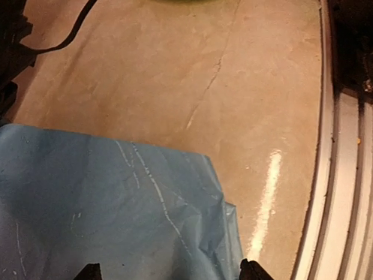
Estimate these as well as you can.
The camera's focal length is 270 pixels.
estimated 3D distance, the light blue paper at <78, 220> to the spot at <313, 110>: 21.3 centimeters
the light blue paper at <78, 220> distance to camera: 18.1 centimeters
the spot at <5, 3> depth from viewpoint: 10.5 centimeters
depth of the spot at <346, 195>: 19.1 centimeters
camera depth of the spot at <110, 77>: 21.8 centimeters
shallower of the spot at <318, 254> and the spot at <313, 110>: the spot at <318, 254>
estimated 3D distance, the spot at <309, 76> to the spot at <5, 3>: 24.2 centimeters
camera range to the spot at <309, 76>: 22.4 centimeters
